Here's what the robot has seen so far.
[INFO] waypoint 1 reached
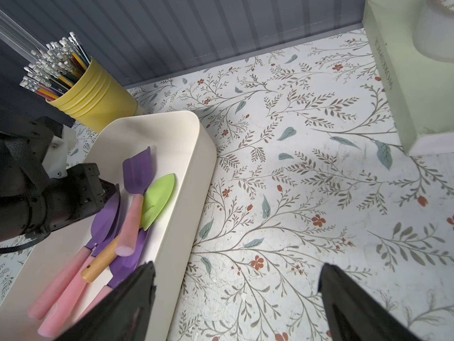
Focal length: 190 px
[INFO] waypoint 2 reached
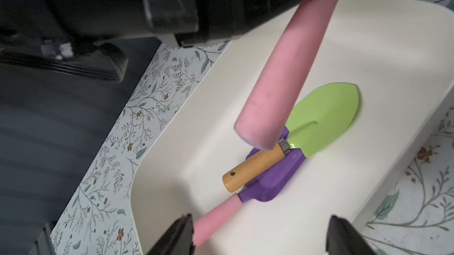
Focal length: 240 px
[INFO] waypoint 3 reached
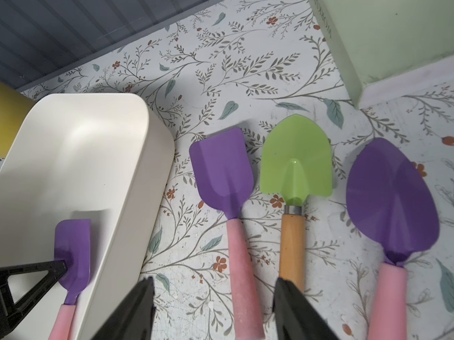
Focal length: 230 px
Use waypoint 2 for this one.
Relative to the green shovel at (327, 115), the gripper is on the left.
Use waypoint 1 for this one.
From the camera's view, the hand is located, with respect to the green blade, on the right.
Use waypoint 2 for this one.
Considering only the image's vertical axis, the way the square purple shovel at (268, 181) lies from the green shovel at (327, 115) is down.
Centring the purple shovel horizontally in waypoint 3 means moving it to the left.
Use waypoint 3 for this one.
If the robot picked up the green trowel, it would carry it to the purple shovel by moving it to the right in the frame.
